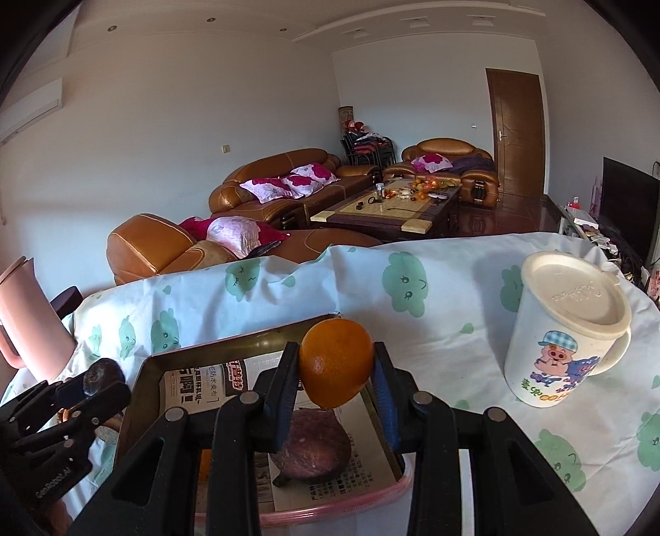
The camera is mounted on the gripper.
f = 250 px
- Straight-line distance, the surface at (x=364, y=180) to the surface at (x=140, y=224) in metres? Round it. Just the number.
= 2.6
- I need the actual distance from the surface at (x=211, y=128) to the surface at (x=140, y=193), not the on-screen one. (in metres) Round it. Just the number.
= 1.1
- Which of the surface at (x=283, y=276) and the surface at (x=154, y=222) is at the greater distance from the camera?
= surface at (x=154, y=222)
